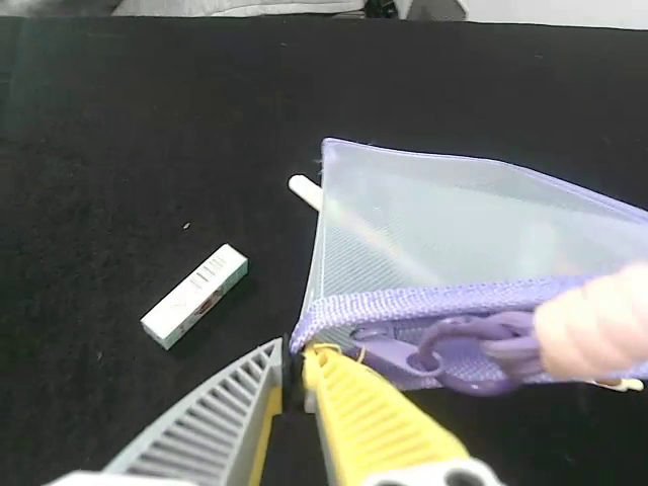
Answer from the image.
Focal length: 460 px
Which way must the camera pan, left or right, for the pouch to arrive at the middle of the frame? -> right
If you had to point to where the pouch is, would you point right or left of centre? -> right
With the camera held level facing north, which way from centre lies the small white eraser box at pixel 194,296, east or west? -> west
